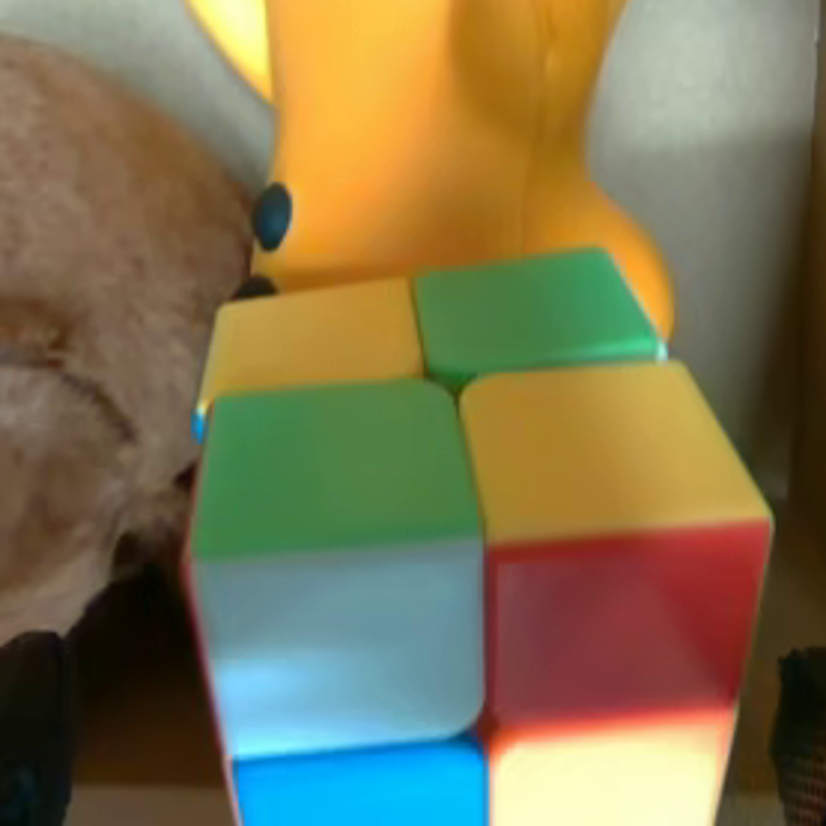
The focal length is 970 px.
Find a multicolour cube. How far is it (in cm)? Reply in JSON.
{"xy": [484, 529], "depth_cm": 8.0}
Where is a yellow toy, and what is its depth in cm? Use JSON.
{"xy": [413, 19], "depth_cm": 12.0}
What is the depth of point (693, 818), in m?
0.096
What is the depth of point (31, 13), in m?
0.184
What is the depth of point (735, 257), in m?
0.189
